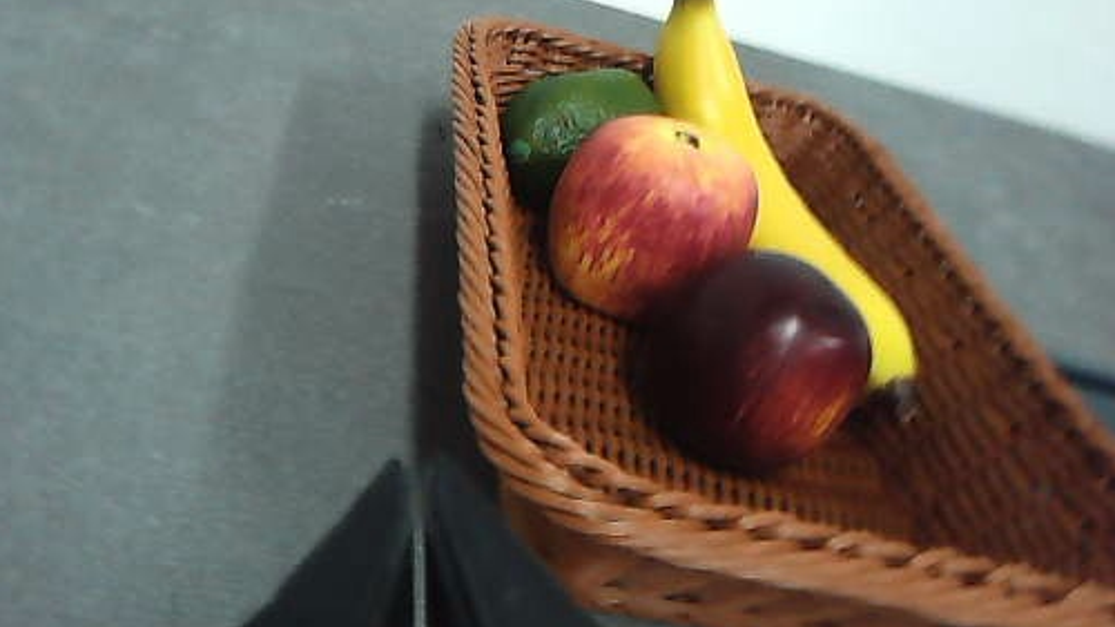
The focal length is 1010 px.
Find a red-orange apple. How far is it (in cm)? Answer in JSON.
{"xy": [654, 199], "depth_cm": 33.2}
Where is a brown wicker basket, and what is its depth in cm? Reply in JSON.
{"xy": [962, 572], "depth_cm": 22.7}
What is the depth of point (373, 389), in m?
0.317
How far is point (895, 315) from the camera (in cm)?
34.4
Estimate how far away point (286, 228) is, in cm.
37.9
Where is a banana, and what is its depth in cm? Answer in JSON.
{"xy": [699, 85], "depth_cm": 41.6}
